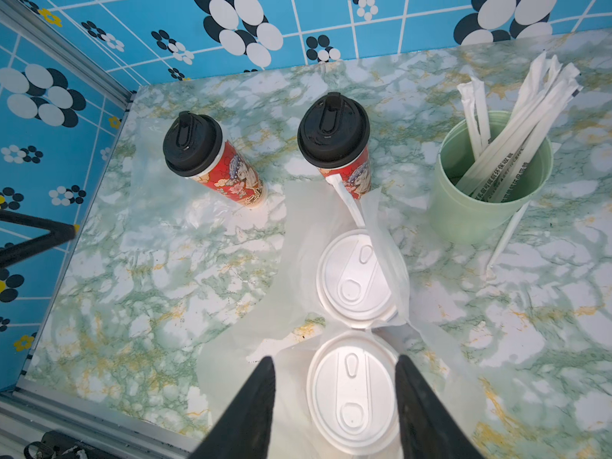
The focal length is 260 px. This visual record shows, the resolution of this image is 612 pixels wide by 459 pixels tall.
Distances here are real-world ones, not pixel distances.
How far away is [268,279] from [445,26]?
53.8 cm

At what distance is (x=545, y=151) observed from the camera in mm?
242

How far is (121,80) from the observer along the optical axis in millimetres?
732

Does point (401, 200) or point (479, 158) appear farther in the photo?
point (401, 200)

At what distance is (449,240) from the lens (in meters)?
0.38

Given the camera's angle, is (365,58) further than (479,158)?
Yes

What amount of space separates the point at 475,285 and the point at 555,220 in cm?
14.7

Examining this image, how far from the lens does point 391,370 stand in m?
0.27

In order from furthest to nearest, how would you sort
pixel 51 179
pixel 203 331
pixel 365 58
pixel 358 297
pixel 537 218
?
1. pixel 51 179
2. pixel 365 58
3. pixel 203 331
4. pixel 537 218
5. pixel 358 297

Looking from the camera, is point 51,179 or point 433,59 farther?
point 51,179

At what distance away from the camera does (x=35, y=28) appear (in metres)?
0.59

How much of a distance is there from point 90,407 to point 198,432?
227mm

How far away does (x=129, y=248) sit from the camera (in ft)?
1.89

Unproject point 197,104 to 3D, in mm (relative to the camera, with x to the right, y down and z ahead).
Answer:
(-262, -286, 646)

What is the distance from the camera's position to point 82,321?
55.8cm

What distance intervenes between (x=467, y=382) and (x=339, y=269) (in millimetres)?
236

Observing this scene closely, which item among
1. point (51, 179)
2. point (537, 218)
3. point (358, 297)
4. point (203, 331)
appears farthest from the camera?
point (51, 179)

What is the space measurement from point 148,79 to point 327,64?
1.602ft

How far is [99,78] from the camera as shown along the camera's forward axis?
0.70 meters

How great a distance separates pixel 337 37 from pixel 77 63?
63.3 cm

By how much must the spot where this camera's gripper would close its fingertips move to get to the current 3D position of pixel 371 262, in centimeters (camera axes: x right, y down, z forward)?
(6.3, -1.6, 17.5)

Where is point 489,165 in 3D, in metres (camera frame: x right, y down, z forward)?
(0.219, -0.071, 0.286)

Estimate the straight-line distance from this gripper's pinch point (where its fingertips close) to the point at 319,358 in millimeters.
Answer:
230

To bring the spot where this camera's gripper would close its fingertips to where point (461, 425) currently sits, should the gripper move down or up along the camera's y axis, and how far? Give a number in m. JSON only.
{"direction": "down", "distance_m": 0.187}

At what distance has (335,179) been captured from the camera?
13.37 inches

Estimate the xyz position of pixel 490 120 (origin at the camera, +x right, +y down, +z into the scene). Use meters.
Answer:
(0.206, -0.114, 0.267)

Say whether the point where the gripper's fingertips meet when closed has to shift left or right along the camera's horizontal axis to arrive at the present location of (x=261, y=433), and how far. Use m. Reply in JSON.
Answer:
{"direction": "left", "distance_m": 0.023}
